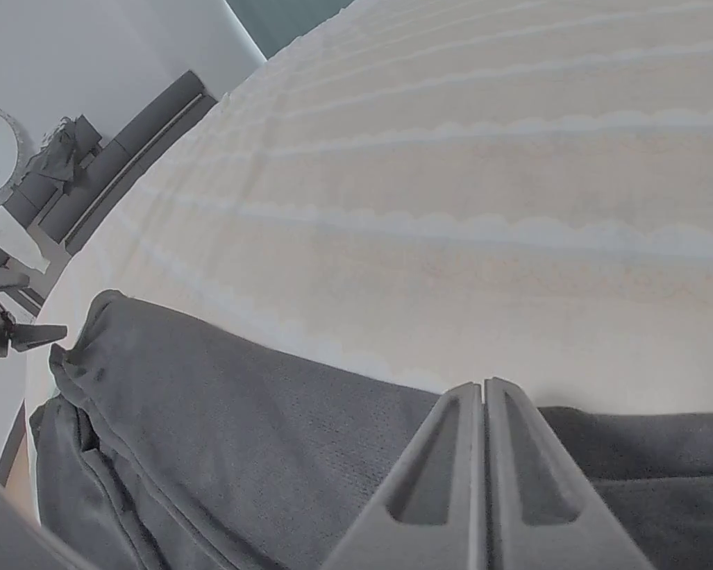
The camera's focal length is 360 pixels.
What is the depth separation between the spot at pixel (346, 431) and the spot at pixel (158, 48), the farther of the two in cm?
168.9 centimetres
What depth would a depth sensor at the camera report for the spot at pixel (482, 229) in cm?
15.6 centimetres
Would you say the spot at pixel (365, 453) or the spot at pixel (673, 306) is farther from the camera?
the spot at pixel (365, 453)
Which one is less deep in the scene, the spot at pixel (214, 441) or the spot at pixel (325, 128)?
the spot at pixel (214, 441)
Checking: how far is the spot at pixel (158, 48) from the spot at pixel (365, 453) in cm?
251.5 centimetres
